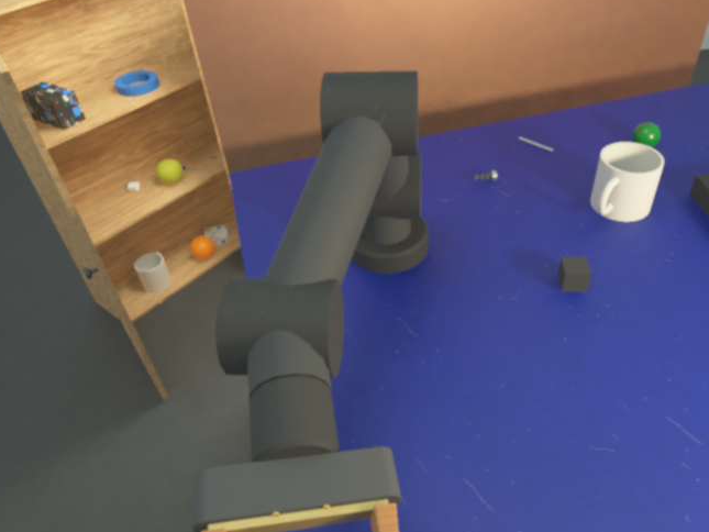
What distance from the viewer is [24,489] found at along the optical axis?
59.48 inches

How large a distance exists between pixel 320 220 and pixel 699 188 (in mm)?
620

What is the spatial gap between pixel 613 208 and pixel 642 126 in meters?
0.215

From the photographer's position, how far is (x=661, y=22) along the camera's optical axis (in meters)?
1.247

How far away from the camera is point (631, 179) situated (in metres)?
0.788

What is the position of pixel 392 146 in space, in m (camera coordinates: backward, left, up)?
(-0.589, -0.038, 0.118)

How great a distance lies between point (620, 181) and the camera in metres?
0.797

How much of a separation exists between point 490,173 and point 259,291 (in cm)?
54.9

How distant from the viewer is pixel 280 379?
45.5 centimetres

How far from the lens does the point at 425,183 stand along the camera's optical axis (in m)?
0.945

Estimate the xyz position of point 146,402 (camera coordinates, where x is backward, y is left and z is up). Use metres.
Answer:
(-1.672, 0.567, -0.375)

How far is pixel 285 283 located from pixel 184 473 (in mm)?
1164

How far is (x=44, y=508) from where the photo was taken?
1.468 m

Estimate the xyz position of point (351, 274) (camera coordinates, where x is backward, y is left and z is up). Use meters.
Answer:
(-0.799, 0.004, -0.011)

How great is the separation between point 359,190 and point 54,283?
1.844 metres

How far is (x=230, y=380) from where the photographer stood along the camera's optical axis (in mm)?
1702

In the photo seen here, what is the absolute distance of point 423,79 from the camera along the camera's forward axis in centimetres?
120.6
